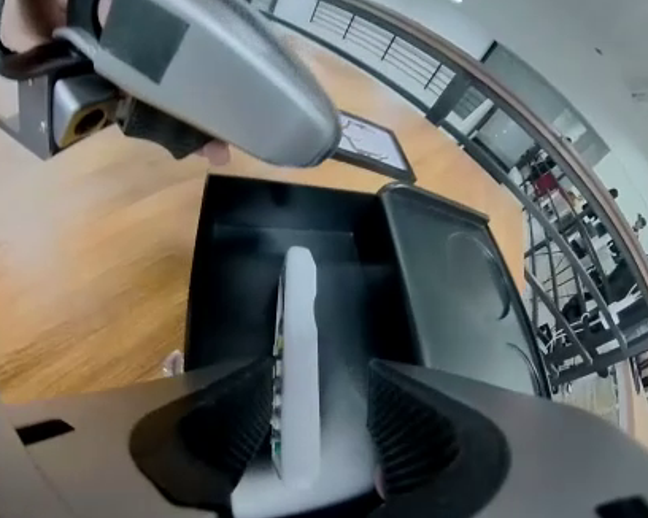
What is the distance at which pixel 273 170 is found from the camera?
0.928ft

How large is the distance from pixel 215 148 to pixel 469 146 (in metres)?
0.945

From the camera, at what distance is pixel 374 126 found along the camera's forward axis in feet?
1.434

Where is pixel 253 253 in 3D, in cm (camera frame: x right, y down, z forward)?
(-6.0, -0.4, 20.0)

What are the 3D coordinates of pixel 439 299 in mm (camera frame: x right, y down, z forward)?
(81, 29, 162)

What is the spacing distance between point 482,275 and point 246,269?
8.04 inches

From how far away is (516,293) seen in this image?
0.202 meters

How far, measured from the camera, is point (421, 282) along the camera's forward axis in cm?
16.3

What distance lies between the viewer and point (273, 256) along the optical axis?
20.6 cm

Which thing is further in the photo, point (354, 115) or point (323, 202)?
point (354, 115)

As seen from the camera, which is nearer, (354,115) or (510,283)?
(510,283)

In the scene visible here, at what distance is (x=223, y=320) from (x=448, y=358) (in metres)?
0.155

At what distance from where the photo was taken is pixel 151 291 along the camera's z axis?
0.522 ft

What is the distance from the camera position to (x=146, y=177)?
0.203 meters

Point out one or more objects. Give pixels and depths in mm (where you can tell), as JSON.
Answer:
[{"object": "white remote control", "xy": [296, 355]}, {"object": "container", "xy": [218, 309], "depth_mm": 169}]

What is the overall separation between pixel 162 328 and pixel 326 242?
15.7 cm

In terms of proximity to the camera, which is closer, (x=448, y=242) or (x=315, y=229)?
(x=448, y=242)

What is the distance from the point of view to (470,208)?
230 millimetres
